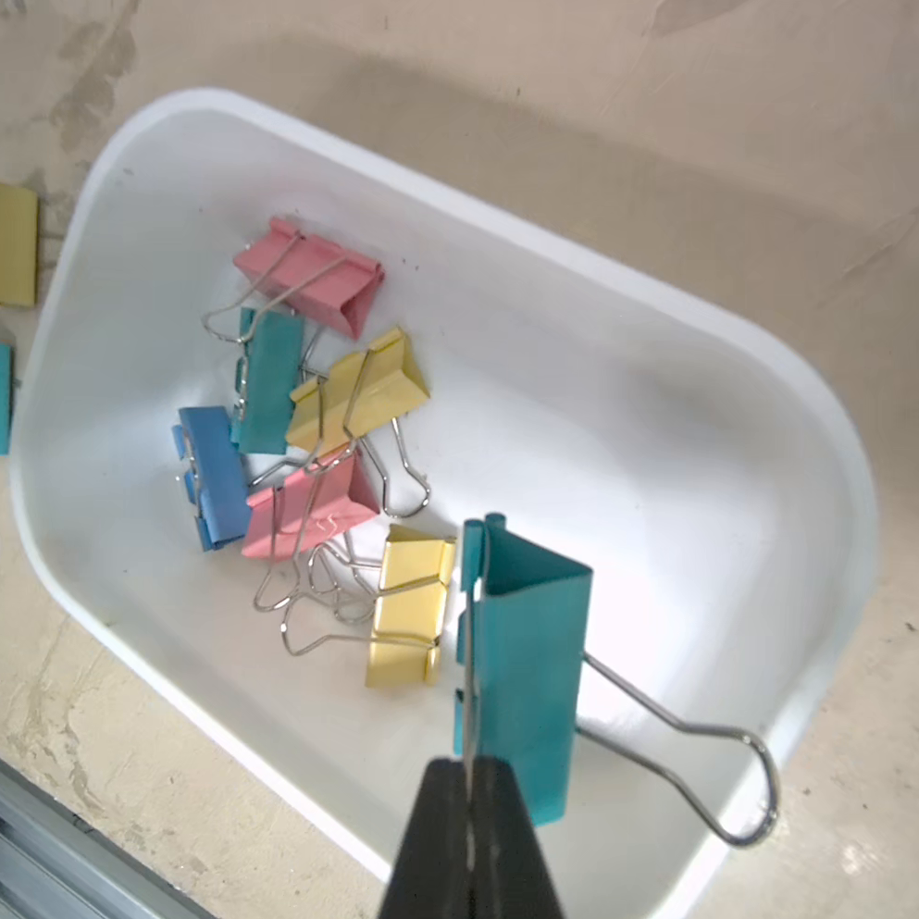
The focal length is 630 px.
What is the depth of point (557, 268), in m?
0.155
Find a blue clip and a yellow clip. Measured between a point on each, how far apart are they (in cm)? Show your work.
Blue clip: at (204, 433), depth: about 24.5 cm
Yellow clip: at (419, 556), depth: about 22.3 cm
Difference in the image plane: about 9.6 cm
Depth difference = 24.5 - 22.3 = 2.2 cm
Straight-line distance = sqrt(difference in the image plane^2 + depth difference^2) = sqrt(9.6^2 + 2.2^2) = 9.8 cm
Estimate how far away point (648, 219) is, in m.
0.207
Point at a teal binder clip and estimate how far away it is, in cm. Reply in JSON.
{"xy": [278, 332], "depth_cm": 23.9}
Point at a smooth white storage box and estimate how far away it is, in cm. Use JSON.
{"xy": [623, 417], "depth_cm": 21.1}
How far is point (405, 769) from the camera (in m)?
0.199
